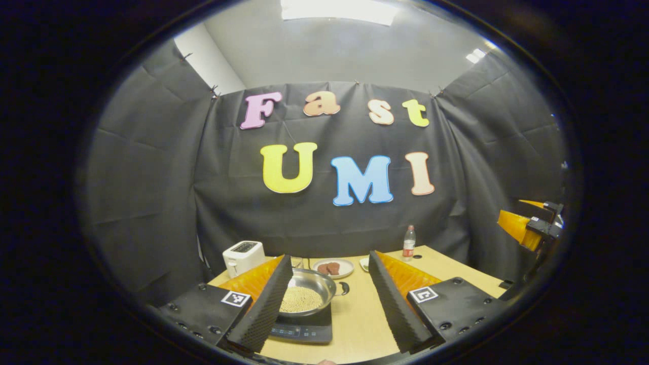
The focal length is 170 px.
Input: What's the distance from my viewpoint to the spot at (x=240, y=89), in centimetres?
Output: approx. 224.3 cm
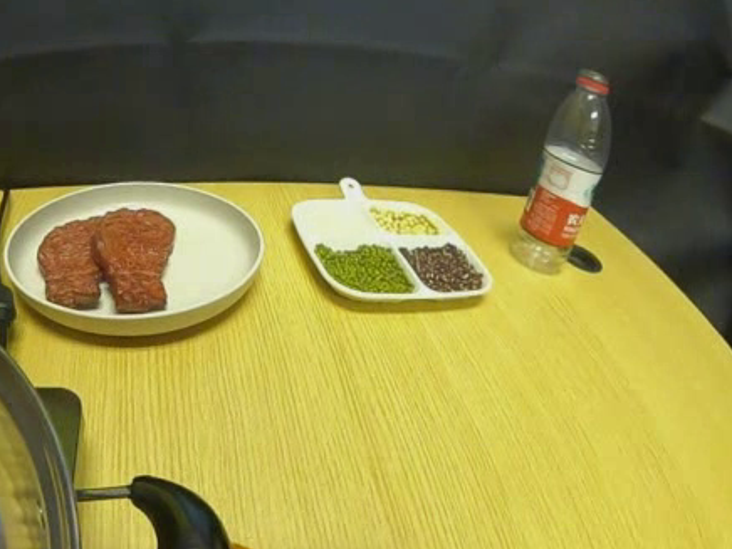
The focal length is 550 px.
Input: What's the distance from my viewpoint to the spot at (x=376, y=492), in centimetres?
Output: approx. 28.5 cm
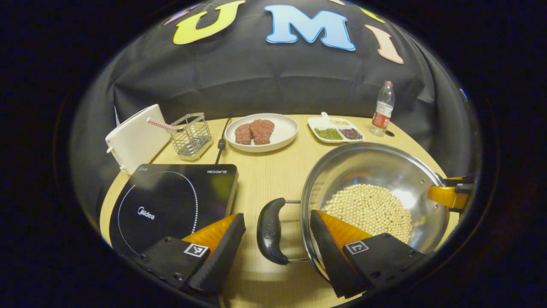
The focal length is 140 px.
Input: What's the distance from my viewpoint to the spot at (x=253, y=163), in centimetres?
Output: approx. 30.5 cm
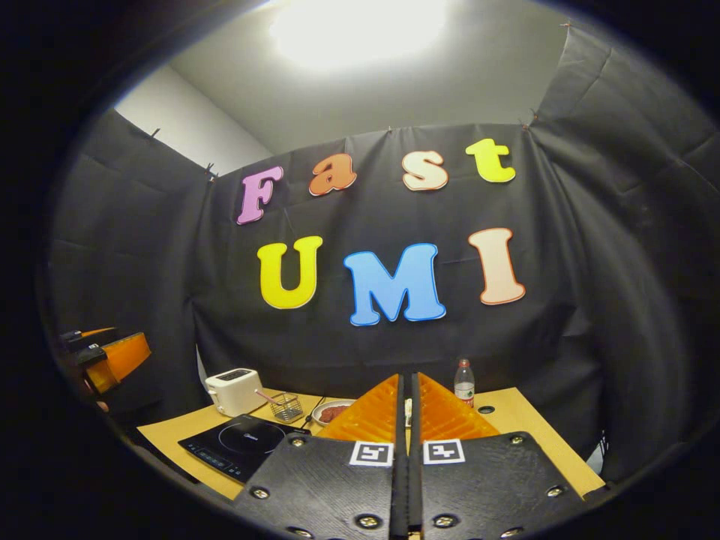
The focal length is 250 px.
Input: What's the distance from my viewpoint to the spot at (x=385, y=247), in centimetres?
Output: approx. 87.8 cm
